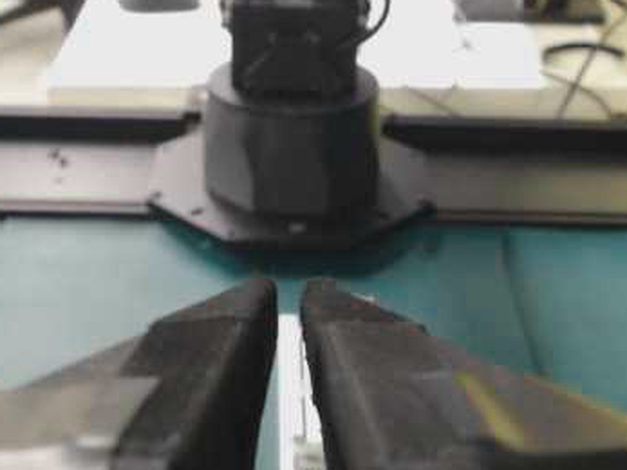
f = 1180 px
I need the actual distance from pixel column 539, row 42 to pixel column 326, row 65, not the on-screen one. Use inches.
19.4 inches
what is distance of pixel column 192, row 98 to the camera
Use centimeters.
102.6 centimeters
